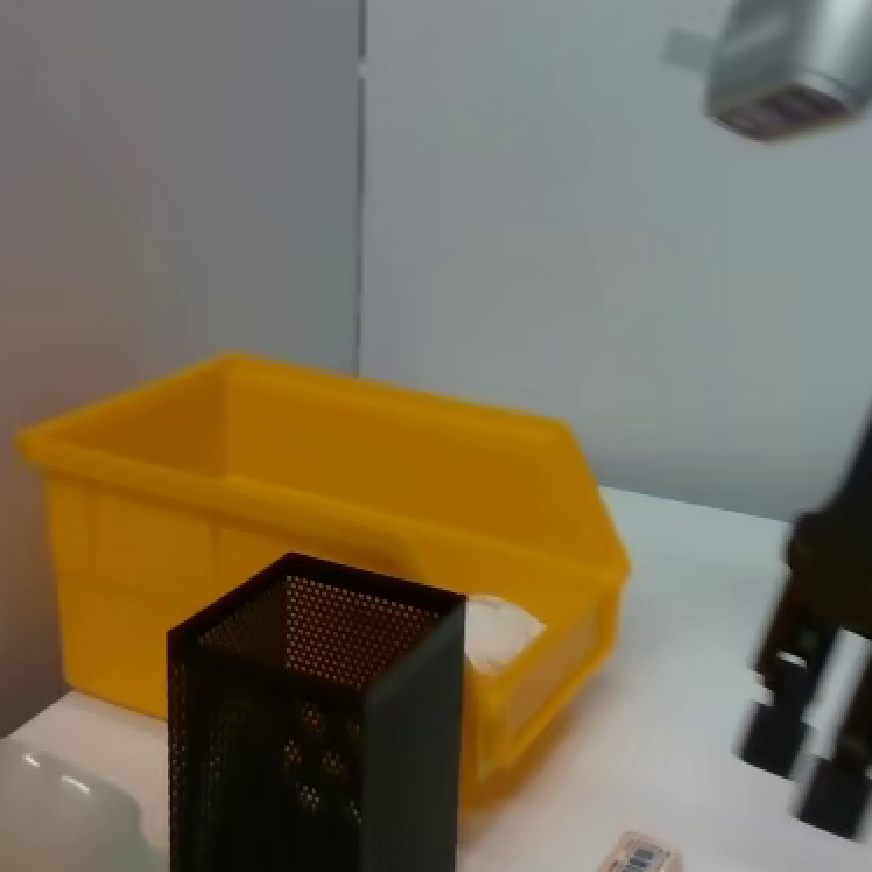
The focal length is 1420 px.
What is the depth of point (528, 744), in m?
0.535
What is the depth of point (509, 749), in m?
0.518
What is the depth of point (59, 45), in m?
0.604
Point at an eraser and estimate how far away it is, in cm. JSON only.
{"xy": [635, 861], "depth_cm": 49.8}
